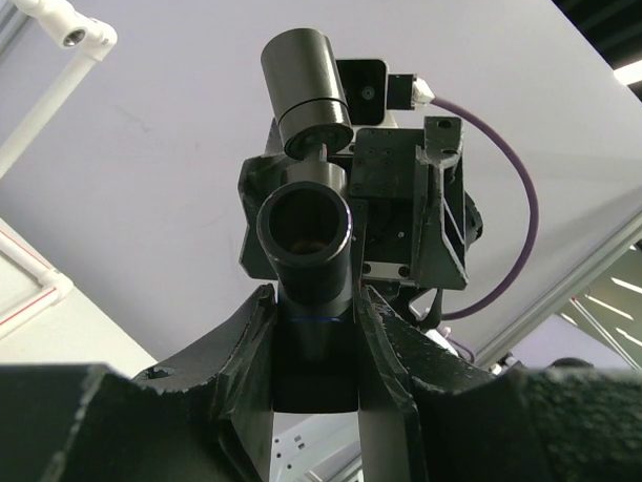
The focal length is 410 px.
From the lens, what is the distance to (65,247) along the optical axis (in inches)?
29.99

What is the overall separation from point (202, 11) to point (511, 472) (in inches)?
31.48

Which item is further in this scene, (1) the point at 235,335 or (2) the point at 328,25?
(2) the point at 328,25

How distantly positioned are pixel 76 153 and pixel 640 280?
4.393m

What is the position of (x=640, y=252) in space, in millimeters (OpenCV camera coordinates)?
(2802, 101, 3568)

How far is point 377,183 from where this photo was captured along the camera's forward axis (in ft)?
0.754

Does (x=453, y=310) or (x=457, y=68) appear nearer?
(x=457, y=68)

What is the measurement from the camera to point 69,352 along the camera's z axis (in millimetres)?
615

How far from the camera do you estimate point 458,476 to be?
1.14 inches

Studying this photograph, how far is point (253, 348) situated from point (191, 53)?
2.396 ft

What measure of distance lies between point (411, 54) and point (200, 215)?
1.509 feet

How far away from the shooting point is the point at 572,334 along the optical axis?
272.1cm

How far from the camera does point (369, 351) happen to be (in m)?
0.085

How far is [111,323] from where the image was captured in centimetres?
72.9

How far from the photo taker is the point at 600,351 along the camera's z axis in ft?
8.294

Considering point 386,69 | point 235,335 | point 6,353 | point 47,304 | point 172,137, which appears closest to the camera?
point 235,335

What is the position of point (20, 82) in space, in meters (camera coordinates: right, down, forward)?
(-0.526, -0.278, 0.718)

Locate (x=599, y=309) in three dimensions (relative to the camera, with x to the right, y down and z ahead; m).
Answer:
(2.509, 0.615, 3.664)

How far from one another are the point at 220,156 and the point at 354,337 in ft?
2.245

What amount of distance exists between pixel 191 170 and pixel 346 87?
530 millimetres

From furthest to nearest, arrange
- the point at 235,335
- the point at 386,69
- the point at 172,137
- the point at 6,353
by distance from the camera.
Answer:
the point at 172,137, the point at 6,353, the point at 386,69, the point at 235,335

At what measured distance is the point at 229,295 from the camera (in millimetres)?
777

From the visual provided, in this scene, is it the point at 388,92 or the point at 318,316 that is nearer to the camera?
the point at 318,316
